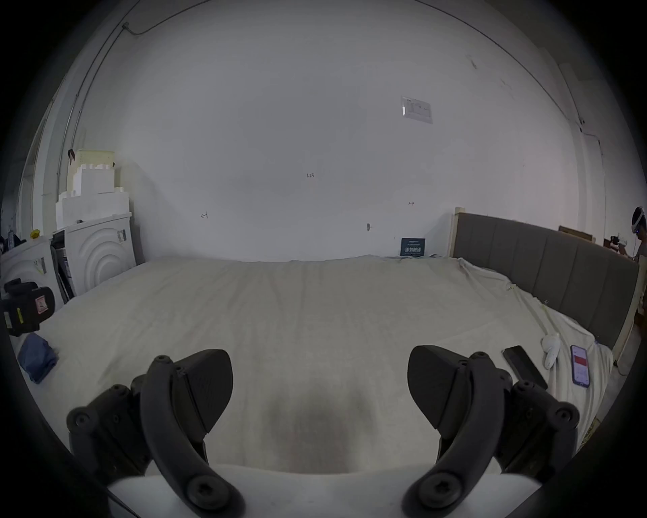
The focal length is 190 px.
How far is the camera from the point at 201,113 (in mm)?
804

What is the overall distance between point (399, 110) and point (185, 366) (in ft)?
4.536

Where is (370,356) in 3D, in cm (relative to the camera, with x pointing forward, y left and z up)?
(36.0, -9.8, -20.2)

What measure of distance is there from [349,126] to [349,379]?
1154 mm

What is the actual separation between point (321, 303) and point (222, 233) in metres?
0.809

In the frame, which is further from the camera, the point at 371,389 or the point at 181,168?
the point at 181,168

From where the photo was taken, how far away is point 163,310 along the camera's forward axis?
0.447 meters

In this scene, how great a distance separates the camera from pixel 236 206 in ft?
3.288

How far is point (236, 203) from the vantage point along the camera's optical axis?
3.270ft

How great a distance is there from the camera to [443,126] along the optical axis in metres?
0.924

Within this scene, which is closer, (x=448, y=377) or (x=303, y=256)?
(x=448, y=377)

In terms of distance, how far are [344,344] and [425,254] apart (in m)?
1.016

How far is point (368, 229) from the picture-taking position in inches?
43.15

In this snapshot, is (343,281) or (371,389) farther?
(343,281)

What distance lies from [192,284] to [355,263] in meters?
0.753

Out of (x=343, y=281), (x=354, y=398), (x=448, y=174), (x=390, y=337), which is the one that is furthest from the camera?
(x=448, y=174)

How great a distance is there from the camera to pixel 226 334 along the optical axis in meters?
0.403

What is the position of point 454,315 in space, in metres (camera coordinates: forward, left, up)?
(0.468, -0.385, -0.166)

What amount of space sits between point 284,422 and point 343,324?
285 mm

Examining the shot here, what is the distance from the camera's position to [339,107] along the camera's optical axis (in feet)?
2.880

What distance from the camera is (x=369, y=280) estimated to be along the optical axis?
0.747 metres

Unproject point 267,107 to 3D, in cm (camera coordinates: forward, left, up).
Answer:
(84.7, 32.2, 87.1)

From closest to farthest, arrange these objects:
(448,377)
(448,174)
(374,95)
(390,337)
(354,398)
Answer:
(448,377), (354,398), (390,337), (374,95), (448,174)
